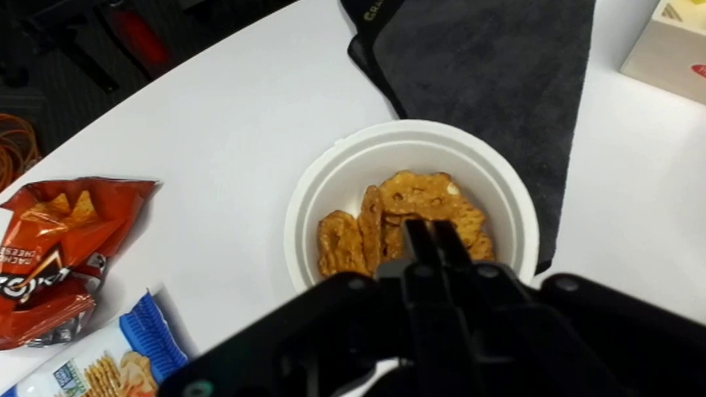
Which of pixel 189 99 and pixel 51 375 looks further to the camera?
pixel 189 99

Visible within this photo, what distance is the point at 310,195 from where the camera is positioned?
319 mm

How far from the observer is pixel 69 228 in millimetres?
372

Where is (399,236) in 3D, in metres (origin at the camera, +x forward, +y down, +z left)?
(0.316, 0.025, -0.030)

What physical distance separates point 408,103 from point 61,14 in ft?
0.94

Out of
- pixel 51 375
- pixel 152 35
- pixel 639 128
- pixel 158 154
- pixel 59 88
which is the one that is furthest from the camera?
pixel 59 88

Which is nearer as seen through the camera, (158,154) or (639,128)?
(639,128)

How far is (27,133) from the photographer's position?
140.9 centimetres

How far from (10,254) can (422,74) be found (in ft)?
1.16

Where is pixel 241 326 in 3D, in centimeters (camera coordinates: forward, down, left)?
(34.9, 9.4, 8.2)

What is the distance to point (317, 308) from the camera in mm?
110

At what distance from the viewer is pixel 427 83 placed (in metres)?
0.40

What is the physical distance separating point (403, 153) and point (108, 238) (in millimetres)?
231

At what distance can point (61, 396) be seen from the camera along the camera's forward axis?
32.1cm

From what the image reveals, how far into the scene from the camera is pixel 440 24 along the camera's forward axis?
1.358 ft

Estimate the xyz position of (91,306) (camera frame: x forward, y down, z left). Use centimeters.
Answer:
(33.4, 7.6, 18.5)

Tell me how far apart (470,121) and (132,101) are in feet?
1.00

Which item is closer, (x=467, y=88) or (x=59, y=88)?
(x=467, y=88)

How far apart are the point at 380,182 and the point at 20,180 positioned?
1.076 feet

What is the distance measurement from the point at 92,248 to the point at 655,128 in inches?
16.82

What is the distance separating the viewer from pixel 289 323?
0.341ft

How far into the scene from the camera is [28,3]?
1.233 ft

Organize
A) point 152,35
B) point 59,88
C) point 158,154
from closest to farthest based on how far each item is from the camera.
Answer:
1. point 158,154
2. point 152,35
3. point 59,88
